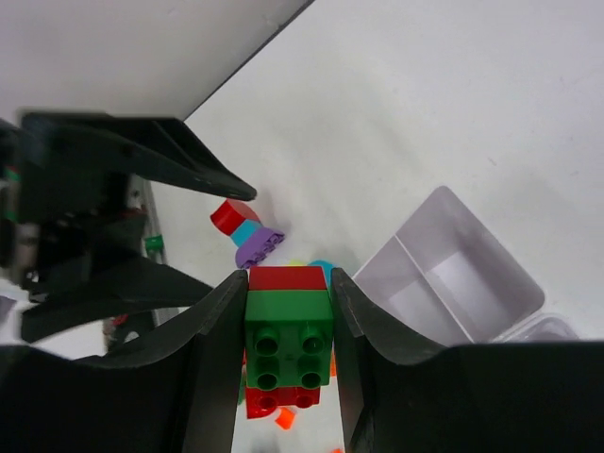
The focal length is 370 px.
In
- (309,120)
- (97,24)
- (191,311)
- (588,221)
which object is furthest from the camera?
(97,24)

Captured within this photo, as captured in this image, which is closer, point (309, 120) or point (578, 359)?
point (578, 359)

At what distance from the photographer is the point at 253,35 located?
0.680 metres

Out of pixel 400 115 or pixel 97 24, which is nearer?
pixel 400 115

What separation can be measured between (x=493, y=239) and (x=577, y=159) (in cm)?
17.9

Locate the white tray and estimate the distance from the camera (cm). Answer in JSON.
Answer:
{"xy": [472, 283], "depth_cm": 33.3}

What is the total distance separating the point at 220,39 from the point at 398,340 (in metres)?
0.705

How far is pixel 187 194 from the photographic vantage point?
1.931 feet

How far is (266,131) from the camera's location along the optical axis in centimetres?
53.9

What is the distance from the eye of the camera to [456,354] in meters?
0.035

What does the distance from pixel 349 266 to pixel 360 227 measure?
4.4 centimetres

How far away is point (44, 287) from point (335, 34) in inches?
18.90

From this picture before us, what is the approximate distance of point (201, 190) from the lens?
0.225 metres

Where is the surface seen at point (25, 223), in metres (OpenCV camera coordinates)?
(-0.146, -0.003, 0.193)

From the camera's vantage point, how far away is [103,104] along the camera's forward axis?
65.8 centimetres

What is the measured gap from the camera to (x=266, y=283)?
14.9cm

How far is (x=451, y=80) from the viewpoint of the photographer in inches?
16.12

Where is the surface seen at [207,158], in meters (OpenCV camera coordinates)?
(-0.064, -0.047, 0.248)
